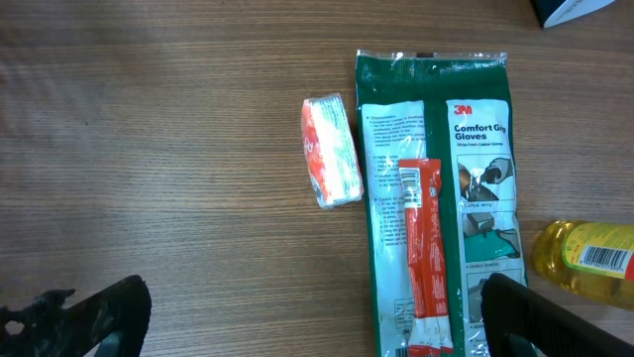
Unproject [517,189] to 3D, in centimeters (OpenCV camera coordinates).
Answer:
(17.7, 0.9, 28.2)

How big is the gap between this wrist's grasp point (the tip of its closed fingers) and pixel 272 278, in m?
0.167

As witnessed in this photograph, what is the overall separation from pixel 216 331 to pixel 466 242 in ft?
0.676

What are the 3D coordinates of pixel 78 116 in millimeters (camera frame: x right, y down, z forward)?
(-185, -49, 247)

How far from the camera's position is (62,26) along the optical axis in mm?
252

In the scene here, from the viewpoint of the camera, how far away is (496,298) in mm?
80

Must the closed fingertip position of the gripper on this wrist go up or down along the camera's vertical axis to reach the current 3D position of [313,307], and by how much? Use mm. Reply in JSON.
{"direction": "down", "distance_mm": 68}

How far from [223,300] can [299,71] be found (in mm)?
194

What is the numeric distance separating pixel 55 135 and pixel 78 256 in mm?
94

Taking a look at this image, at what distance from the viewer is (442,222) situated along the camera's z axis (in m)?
0.252

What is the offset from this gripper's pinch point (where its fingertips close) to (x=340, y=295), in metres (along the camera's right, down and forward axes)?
(0.019, 0.059, 0.162)

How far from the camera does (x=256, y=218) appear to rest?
0.255 metres

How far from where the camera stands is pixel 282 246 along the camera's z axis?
0.838ft

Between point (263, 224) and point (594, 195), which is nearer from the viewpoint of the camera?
point (263, 224)

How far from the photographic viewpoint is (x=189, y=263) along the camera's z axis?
247 mm

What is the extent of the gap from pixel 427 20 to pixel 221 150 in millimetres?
215

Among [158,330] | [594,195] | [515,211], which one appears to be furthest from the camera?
[594,195]

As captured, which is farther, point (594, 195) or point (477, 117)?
point (594, 195)

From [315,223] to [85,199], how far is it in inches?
6.95

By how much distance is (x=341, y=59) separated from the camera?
0.275 meters

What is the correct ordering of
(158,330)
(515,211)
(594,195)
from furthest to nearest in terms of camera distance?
1. (594,195)
2. (515,211)
3. (158,330)

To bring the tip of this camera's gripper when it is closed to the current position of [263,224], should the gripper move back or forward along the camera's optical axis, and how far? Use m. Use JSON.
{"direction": "forward", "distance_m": 0.160}

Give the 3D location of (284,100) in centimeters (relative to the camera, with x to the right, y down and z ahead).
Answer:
(-2.7, -6.5, 26.6)

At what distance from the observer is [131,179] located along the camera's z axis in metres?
0.247

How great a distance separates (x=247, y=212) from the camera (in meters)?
0.255

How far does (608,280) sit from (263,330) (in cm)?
24.6
